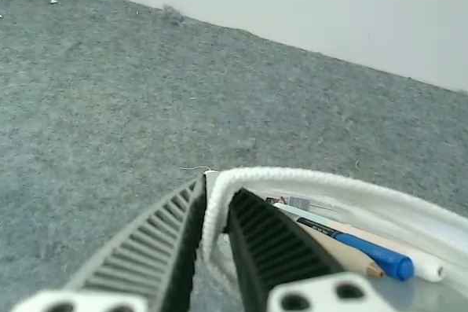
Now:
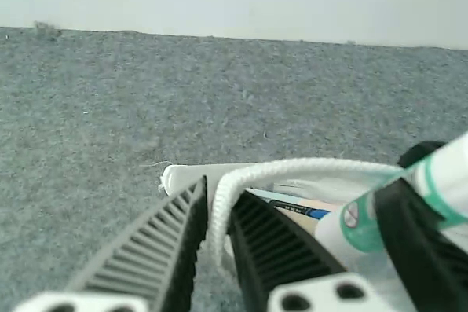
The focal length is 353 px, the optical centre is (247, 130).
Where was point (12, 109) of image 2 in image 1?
[131, 79]
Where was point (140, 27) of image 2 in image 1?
[255, 30]
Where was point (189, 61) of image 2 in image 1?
[294, 73]
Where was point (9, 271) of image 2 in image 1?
[102, 226]
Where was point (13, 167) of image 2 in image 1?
[123, 131]
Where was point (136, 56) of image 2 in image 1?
[245, 56]
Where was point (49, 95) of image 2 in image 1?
[164, 74]
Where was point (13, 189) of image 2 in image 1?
[120, 151]
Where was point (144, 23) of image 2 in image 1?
[259, 27]
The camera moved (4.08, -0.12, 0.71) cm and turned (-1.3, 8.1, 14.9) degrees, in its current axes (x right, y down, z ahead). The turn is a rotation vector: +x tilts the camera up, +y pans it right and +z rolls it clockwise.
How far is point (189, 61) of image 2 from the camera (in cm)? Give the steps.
Same point in image 1: (294, 73)
Lens distortion: small
Corrected for the turn = (294, 73) rotated by (1.3, -8.1, -14.9) degrees = (227, 61)
Disparity in x = 227 − 189 = 38 px
Pixels from centre = 227 − 247 = -20 px
Depth = (focal length × move right − pixels from centre × move ahead) / disparity = (353 × 4.08 − (-20) × 0.71) / 38 = (1440.24 − (-14.2)) / 38 = 1454.44 / 38 = 38.3 cm
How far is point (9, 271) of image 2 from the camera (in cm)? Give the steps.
Same point in image 1: (102, 226)
Lens distortion: small
Corrected for the turn = (102, 226) rotated by (1.3, -8.1, -14.9) degrees = (73, 266)
Disparity in x = 73 − 9 = 64 px
Pixels from centre = 73 − 247 = -174 px
Depth = (focal length × move right − pixels from centre × move ahead) / disparity = (353 × 4.08 − (-174) × 0.71) / 64 = (1440.24 − (-123.54)) / 64 = 1563.78 / 64 = 24.4 cm
